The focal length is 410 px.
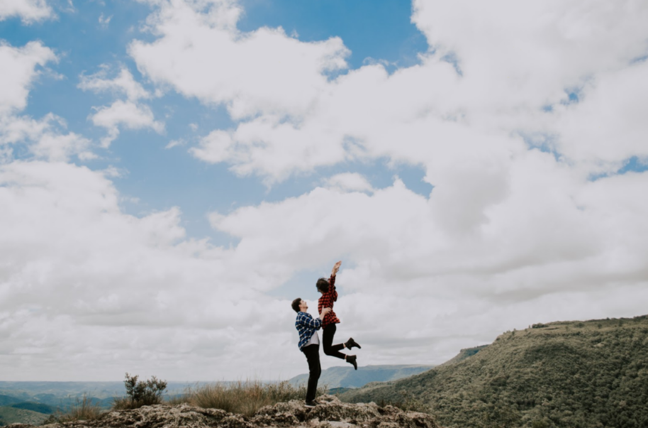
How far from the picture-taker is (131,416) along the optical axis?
6863 millimetres

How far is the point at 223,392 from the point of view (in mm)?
9562

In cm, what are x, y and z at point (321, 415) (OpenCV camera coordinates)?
(-4, 373, 766)

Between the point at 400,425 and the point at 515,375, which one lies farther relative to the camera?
the point at 515,375

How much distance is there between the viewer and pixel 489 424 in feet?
192

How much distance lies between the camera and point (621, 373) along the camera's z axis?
2921 inches

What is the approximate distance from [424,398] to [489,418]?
1827 centimetres

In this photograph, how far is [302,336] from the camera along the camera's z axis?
8039 mm

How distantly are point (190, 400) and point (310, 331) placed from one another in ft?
12.6

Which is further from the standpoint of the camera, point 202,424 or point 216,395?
point 216,395

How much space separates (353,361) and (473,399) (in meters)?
71.9

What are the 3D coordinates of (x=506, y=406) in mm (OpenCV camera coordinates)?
(30163, 31773, 68312)

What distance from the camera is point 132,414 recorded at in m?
6.93

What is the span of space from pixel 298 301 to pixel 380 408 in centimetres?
309

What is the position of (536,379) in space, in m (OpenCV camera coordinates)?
(38.97, 30.28, 75.75)

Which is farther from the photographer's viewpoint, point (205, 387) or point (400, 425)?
point (205, 387)

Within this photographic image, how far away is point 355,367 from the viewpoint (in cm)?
820

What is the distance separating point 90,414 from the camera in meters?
8.57

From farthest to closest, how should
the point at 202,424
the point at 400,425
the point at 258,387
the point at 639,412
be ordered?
the point at 639,412 > the point at 258,387 > the point at 400,425 > the point at 202,424

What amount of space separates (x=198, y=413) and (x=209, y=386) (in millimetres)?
3745

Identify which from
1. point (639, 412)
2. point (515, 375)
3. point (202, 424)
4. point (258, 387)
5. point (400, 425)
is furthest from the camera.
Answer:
point (515, 375)

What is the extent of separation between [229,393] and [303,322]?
129 inches

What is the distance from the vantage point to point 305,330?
8016 mm
